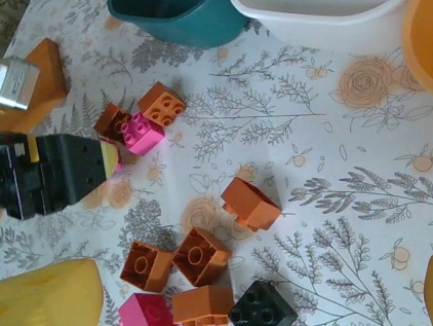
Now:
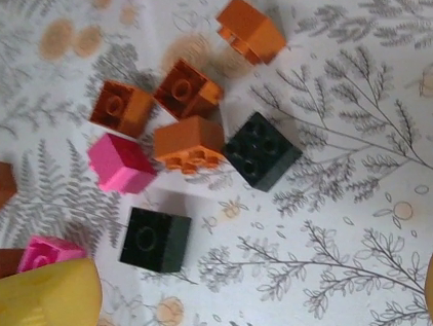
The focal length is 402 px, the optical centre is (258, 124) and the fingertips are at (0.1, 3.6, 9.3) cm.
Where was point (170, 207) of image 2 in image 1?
out of view
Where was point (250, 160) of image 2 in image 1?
out of view
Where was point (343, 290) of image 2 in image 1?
out of view
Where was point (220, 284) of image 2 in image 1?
out of view
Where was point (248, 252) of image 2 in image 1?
out of view
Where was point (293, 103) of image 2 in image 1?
[288, 267]
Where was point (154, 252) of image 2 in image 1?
out of view
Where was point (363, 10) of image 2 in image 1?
[343, 184]
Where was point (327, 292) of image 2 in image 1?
out of view
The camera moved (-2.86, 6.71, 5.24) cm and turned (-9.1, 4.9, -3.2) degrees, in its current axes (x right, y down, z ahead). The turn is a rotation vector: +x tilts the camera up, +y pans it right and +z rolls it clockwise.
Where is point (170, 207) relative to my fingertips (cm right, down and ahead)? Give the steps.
Match in image 1: out of view, so can't triangulate
Depth ≈ 25.4 cm
Right of the camera = (x - centre x) · depth / focal length = (170 - 258) · 25.4 / 402 = -5.6 cm
Down from the camera = (y - centre y) · depth / focal length = (207 - 124) · 25.4 / 402 = 5.2 cm
Offset = (right, down, depth) - fingertips = (-5.6, 5.2, 25.4) - (0.1, 3.6, 9.3) = (-5.7, 1.6, 16.1) cm
Between the fingers? no
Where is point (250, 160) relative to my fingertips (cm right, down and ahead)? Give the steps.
Match in image 1: out of view, so can't triangulate
Depth ≈ 21.4 cm
Right of the camera = (x - centre x) · depth / focal length = (250 - 258) · 21.4 / 402 = -0.4 cm
Down from the camera = (y - centre y) · depth / focal length = (160 - 124) · 21.4 / 402 = 1.9 cm
Offset = (right, down, depth) - fingertips = (-0.4, 1.9, 21.4) - (0.1, 3.6, 9.3) = (-0.5, -1.7, 12.1) cm
Between the fingers? no
